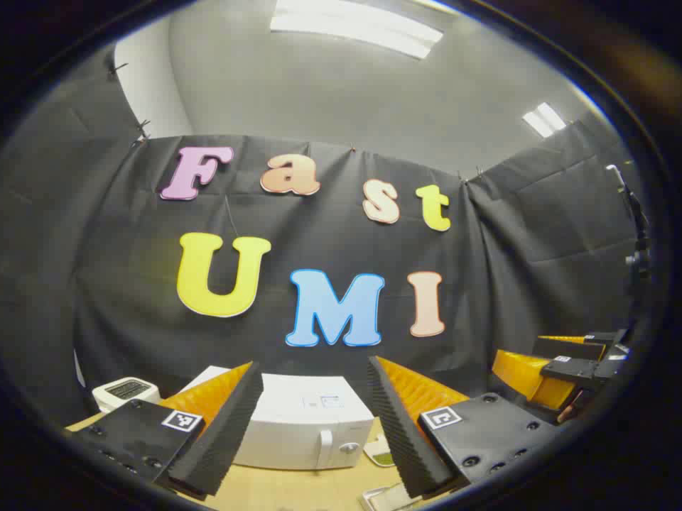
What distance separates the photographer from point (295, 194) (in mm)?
884

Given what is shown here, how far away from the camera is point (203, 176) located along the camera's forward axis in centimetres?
79.1

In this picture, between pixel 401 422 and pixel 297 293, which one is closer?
pixel 401 422

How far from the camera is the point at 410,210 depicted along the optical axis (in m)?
1.035

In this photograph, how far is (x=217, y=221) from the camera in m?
0.757

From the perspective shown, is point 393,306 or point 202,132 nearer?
point 393,306

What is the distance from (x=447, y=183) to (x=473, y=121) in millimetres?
1424

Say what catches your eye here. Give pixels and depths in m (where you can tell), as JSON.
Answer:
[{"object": "white microwave oven", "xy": [310, 426], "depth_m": 0.335}, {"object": "white toaster", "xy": [126, 391]}]

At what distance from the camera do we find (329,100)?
1.642 metres

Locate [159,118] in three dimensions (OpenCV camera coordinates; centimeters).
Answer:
(-149.1, -138.9, 111.9)

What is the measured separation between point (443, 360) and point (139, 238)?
4.550 ft

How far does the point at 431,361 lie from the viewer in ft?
2.703

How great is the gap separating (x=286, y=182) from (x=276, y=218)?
0.200 m

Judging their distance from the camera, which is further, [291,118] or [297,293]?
[291,118]

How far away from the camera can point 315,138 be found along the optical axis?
2.095 m

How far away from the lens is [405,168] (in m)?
1.123

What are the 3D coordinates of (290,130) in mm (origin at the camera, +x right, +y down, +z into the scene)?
(-469, -1477, 1989)

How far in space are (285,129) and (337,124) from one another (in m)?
0.530
